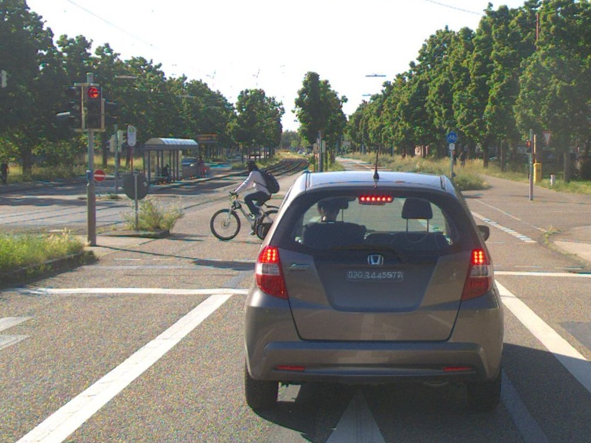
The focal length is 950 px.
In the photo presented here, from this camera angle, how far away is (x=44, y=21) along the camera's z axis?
81.8 m

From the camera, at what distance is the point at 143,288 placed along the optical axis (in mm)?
12711

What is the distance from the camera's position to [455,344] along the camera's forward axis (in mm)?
5660

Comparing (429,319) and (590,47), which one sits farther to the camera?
(590,47)

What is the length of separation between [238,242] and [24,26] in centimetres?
5562

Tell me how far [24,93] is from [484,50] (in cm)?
3555

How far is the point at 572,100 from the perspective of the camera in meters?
51.6

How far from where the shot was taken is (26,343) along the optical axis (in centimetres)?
872

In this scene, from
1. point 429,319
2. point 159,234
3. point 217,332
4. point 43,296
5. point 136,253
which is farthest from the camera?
point 159,234

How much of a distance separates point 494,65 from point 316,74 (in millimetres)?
23593

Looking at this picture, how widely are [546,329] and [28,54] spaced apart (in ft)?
210

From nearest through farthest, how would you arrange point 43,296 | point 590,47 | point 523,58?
1. point 43,296
2. point 590,47
3. point 523,58

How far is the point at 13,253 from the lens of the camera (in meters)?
13.3

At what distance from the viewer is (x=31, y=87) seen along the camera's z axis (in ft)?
256

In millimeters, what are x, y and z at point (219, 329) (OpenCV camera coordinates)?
(-731, 999, 9432)

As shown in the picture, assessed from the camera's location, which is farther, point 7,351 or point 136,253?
point 136,253

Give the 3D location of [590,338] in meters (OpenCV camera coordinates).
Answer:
(2.79, 1.07, 8.79)

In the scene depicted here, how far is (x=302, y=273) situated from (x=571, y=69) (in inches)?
2007

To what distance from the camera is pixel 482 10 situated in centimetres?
7690

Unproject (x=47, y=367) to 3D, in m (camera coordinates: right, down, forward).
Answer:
(-1.93, 1.09, 7.77)

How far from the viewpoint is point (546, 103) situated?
168 ft

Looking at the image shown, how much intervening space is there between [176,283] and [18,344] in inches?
186

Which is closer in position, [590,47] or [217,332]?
[217,332]
